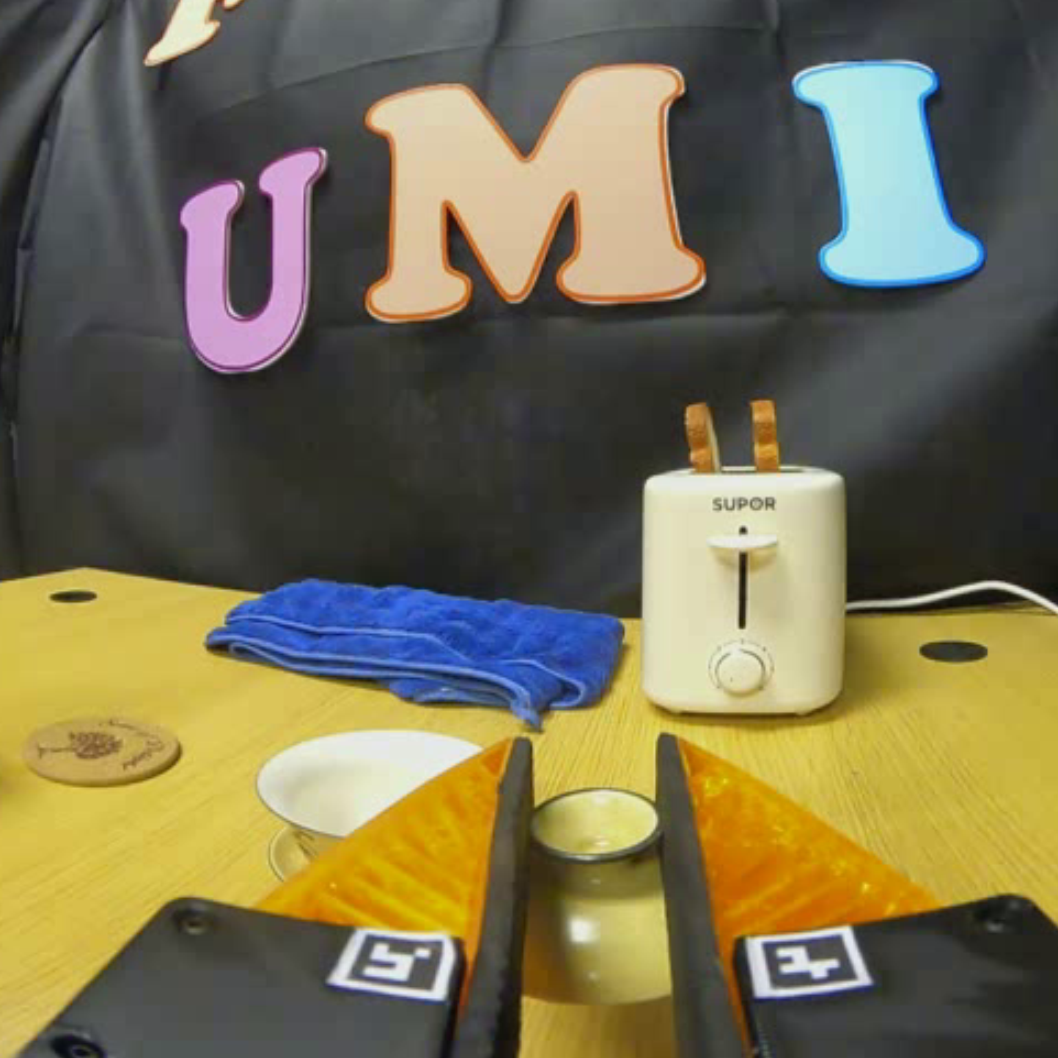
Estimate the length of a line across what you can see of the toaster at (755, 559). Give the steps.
Actual size: about 12.3 cm
Edges: (642, 558), (844, 561)
Size in the image = sqrt((844 - 642)^2 + (561 - 558)^2) = 202 px
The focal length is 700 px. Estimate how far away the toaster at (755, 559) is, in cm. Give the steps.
Depth = focal length * actual size / size in the image = 700 * 12.3 / 202 = 42.6 cm
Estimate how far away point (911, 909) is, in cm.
6.9
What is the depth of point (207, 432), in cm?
86.2
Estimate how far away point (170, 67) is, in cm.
88.2
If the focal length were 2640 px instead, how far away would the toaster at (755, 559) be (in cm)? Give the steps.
Depth = focal length * actual size / size in the image = 2640 * 12.3 / 202 = 160.8 cm
